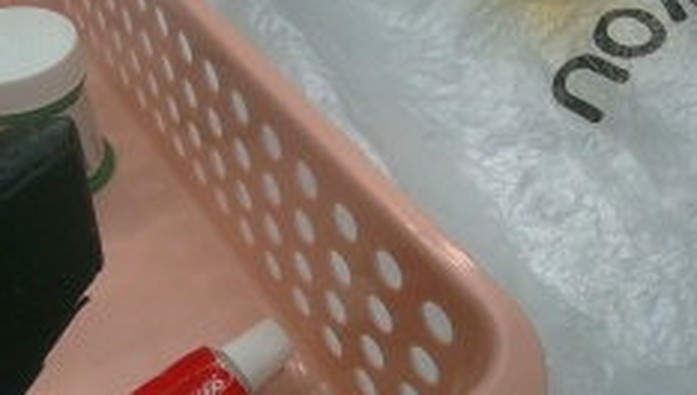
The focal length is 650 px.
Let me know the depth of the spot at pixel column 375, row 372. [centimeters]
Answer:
15.8 cm
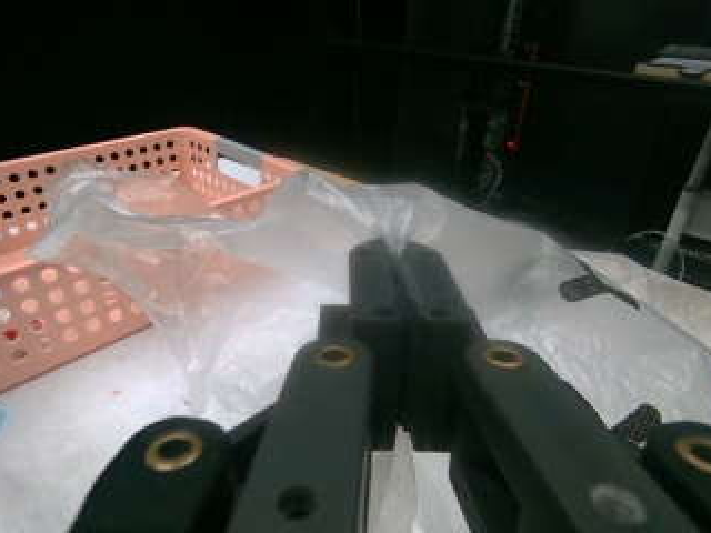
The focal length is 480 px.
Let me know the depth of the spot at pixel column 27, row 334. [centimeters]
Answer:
29.0 cm
